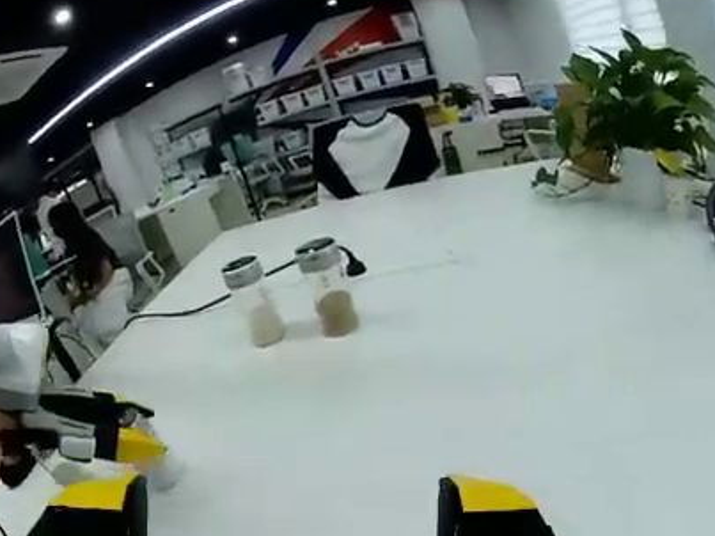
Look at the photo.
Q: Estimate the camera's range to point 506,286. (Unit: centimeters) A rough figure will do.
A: Roughly 50 centimeters
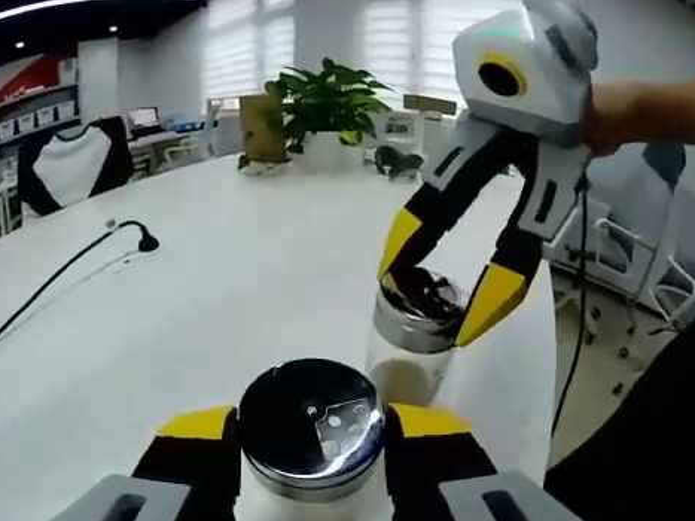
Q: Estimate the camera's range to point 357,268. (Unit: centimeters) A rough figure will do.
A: Roughly 44 centimeters
